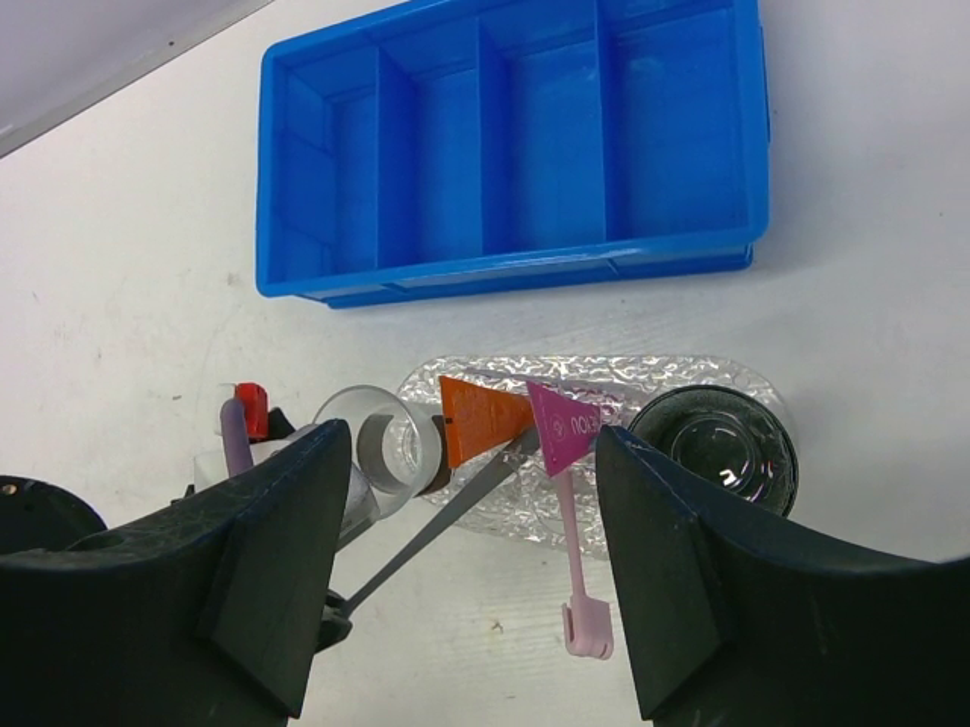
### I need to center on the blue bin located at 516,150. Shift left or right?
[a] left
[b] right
[b]

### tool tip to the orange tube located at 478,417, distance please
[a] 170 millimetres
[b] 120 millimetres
[a]

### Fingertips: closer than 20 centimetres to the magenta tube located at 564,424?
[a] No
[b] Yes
[b]

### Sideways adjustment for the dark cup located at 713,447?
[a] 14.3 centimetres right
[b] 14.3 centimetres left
[a]

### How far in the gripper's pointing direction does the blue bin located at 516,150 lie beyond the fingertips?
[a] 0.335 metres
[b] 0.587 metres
[a]

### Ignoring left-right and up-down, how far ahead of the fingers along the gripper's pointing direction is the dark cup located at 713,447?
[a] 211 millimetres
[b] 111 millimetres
[b]

